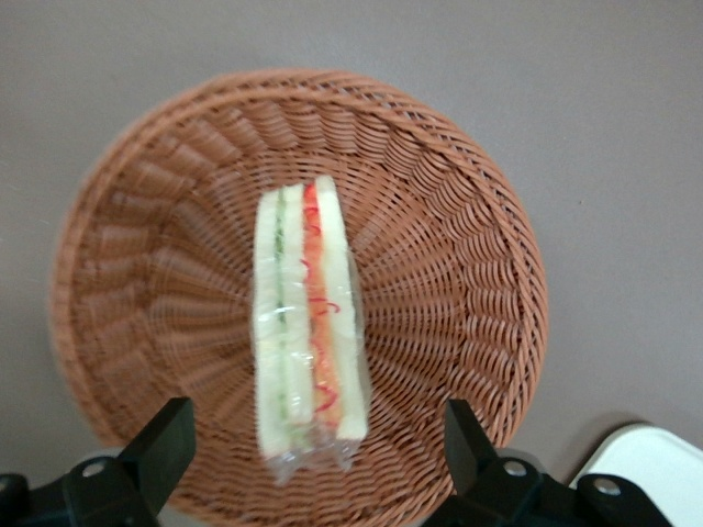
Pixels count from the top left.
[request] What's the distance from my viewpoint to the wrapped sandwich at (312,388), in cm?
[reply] 18.5 cm
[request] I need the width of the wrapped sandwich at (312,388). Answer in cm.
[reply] 5.1 cm
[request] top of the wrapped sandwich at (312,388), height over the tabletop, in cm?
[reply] 13.2 cm
